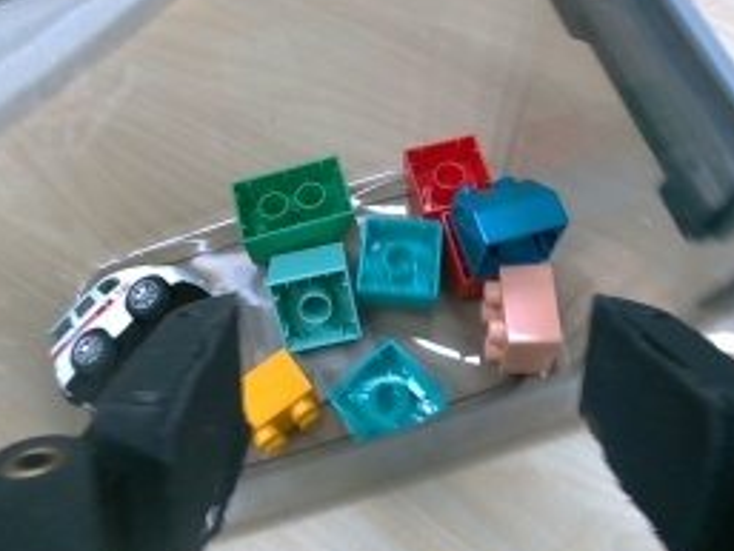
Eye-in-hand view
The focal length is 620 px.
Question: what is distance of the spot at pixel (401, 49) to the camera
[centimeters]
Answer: 32.7cm.

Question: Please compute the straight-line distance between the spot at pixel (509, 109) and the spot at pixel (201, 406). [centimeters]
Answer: 26.2cm.

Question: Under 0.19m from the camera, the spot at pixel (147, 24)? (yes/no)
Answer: No.

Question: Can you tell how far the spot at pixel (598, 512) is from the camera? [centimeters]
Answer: 22.9cm.

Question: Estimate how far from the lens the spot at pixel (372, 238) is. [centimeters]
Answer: 25.5cm.

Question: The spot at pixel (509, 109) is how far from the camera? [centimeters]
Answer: 30.6cm.

